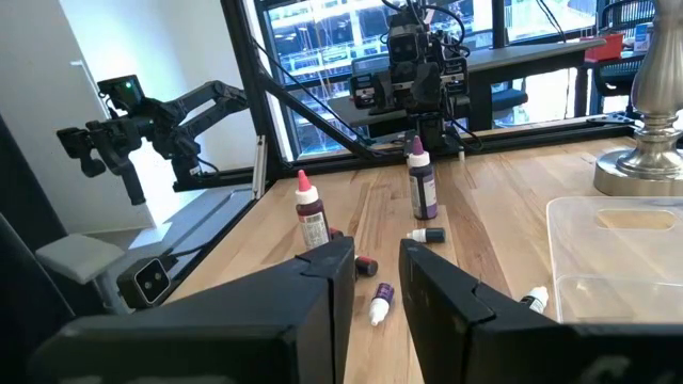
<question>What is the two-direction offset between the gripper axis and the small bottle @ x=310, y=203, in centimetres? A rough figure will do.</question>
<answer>Left: 6 centimetres, down: 10 centimetres.</answer>
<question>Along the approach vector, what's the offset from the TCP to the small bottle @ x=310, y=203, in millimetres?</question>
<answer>295 millimetres.</answer>
